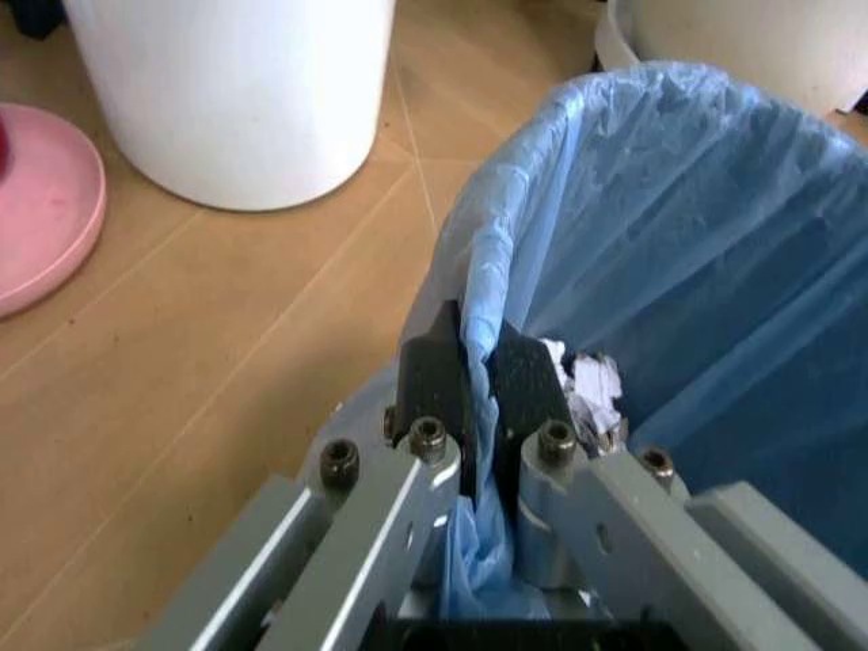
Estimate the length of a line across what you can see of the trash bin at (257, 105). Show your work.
Physical size: about 29.2 cm
Edge pixels: (102, 105), (379, 105)
Size in pixels = 379 - 102 = 277 px
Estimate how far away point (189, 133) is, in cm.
43.8
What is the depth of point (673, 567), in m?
0.062
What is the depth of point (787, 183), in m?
0.180
